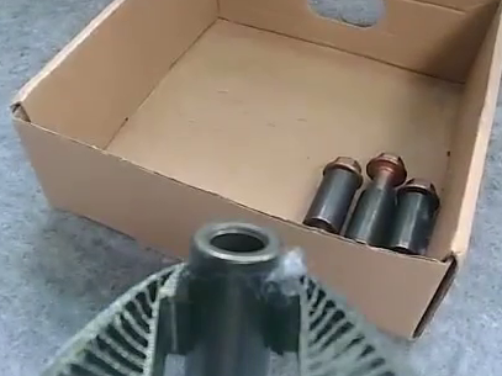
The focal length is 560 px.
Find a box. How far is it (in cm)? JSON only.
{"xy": [201, 105], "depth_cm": 33.3}
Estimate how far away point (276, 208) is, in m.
0.28
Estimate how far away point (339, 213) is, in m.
0.26
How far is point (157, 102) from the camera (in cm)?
33.3
